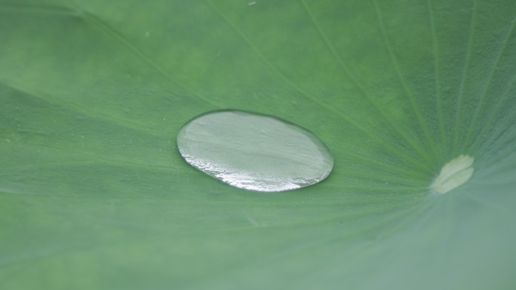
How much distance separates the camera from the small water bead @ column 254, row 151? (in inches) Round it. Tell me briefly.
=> It's about 10 in away.
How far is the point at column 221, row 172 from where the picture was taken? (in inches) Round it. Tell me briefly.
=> It's 10 in away.
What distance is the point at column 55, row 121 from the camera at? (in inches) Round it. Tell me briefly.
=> 10 in or so.
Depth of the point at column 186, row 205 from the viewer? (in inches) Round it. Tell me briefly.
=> Close to 9 in.
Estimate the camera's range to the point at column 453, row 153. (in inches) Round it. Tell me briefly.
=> About 10 in from the camera.
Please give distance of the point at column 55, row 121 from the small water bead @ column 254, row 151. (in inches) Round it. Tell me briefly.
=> I get 2 in.
